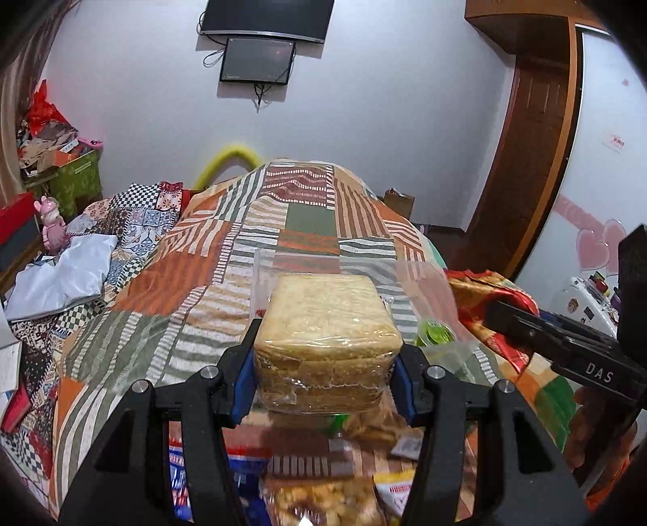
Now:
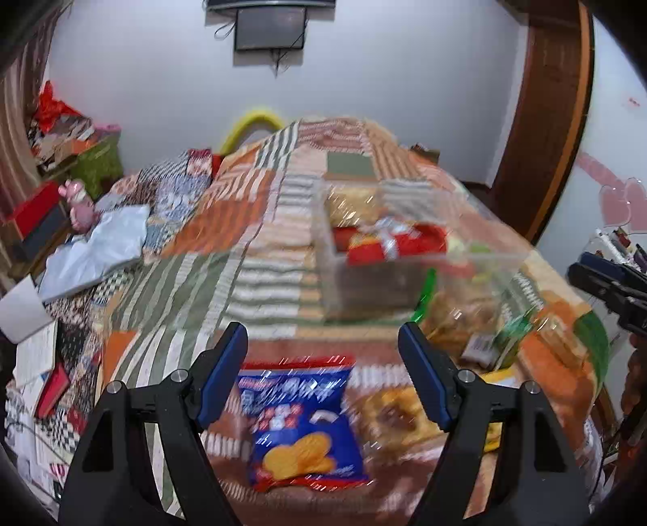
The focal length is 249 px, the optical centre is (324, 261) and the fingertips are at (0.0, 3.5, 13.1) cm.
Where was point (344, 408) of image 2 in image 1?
[262, 492]
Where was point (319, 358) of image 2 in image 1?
[237, 446]
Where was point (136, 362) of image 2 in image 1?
[82, 415]
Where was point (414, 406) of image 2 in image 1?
[326, 504]
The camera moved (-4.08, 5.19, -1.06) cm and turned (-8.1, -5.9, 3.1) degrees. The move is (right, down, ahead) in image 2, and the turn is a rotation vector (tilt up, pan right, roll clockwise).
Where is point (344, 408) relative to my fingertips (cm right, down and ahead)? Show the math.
Same point in image 1: (262, 492)
Lens distortion: too large to triangulate
Depth by eye ≈ 16.7 cm
Right of the camera ≈ 1.5 cm
Down from the camera ≈ 11.3 cm
Offset = (right, down, depth) - fingertips = (1.5, 11.3, 16.7) - (0.0, 3.5, 13.1) = (1.5, 7.8, 3.6) cm
Between the fingers? no
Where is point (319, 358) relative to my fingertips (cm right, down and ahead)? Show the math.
Same point in image 1: (237, 446)
Lens distortion: too large to triangulate
Depth by eye ≈ 18.5 cm
Right of the camera ≈ -0.4 cm
Down from the camera ≈ 7.7 cm
Offset = (right, down, depth) - fingertips = (-0.4, 7.7, 18.5) - (0.0, 3.5, 13.1) = (-0.4, 4.2, 5.4) cm
Between the fingers? no
